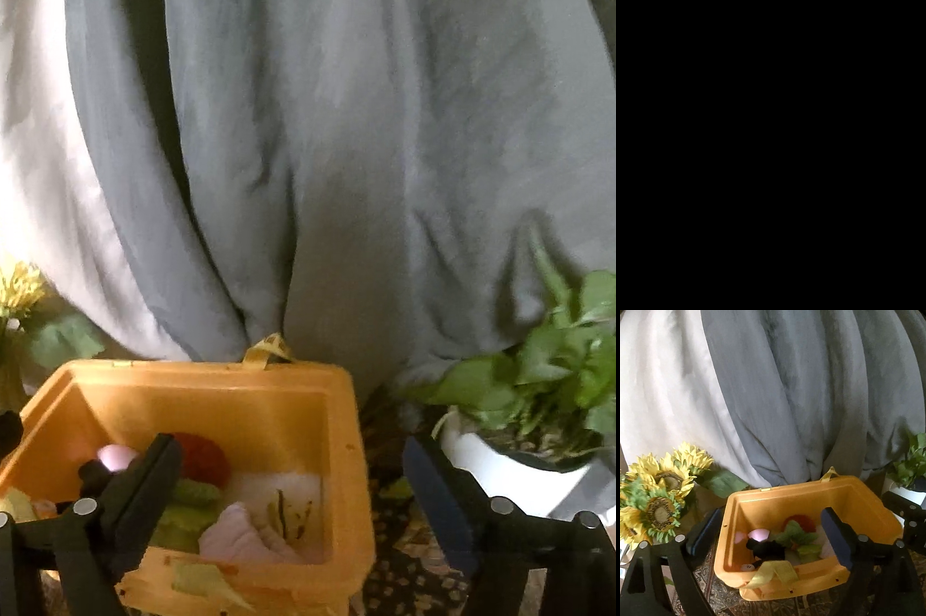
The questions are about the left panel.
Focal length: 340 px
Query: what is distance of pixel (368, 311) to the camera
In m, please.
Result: 0.291 metres
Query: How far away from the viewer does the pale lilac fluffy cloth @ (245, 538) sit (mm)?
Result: 220 millimetres
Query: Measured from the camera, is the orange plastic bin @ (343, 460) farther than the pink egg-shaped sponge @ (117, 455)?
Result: Nope
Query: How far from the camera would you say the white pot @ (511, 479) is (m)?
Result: 0.177 metres
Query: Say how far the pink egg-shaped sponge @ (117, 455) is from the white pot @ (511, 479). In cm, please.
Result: 36.7 centimetres
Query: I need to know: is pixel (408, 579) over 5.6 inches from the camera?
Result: Yep
